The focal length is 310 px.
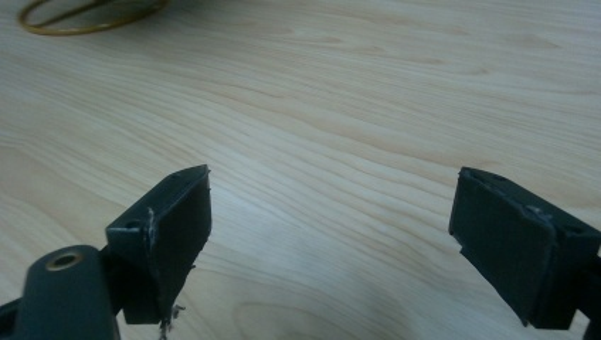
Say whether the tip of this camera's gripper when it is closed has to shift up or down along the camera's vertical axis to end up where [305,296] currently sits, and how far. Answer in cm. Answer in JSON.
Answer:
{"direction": "down", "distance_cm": 4.5}

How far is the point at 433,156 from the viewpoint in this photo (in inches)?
6.81

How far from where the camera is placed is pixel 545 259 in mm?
63

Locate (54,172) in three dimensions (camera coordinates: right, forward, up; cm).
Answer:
(-14.1, 17.6, -0.1)

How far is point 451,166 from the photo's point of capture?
0.550ft

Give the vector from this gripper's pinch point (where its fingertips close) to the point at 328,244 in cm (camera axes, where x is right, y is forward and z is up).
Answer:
(0.4, 2.7, -2.7)

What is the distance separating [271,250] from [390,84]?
0.495 feet

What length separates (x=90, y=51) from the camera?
0.910 feet

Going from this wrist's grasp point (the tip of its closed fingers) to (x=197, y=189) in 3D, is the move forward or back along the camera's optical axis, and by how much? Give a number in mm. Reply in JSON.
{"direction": "back", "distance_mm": 29}

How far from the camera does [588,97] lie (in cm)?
20.3

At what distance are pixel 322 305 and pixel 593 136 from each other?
18.6cm

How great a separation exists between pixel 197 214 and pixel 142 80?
0.657ft

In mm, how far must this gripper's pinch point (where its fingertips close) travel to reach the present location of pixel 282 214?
45

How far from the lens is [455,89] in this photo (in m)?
0.215

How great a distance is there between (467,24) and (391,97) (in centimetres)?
14.3

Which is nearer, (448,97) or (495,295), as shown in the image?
(495,295)

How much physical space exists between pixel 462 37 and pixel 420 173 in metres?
0.173

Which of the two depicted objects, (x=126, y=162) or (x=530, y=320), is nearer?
(x=530, y=320)

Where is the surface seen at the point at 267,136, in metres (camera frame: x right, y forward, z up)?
(-0.020, 0.190, 0.020)

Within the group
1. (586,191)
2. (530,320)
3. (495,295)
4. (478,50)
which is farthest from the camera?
(478,50)

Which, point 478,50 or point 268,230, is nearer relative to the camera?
point 268,230

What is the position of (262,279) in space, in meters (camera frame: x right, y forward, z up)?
(-0.016, 0.129, -0.046)

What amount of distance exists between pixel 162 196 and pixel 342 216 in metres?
0.093

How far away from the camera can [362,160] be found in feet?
0.568

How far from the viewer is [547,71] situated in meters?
0.225

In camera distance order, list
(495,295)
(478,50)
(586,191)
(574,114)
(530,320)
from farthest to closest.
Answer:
(478,50) > (574,114) > (586,191) > (495,295) > (530,320)

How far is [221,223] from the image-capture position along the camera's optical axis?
149 millimetres
